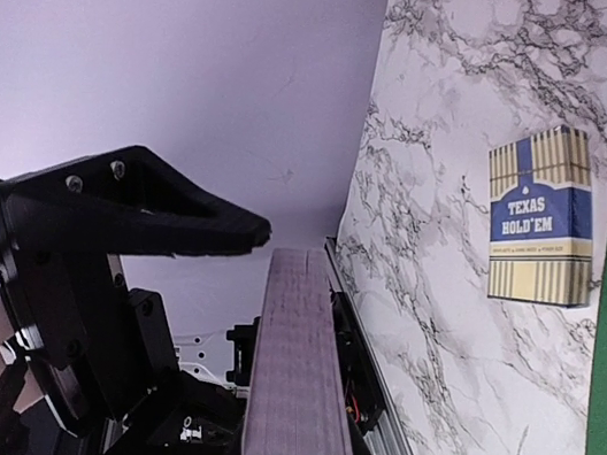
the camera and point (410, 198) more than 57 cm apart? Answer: No.
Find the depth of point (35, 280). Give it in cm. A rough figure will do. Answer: 11
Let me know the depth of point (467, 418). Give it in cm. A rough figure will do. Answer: 24
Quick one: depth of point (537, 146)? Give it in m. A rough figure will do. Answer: 0.18
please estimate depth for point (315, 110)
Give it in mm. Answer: 532
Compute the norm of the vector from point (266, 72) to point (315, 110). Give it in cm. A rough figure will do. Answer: 9
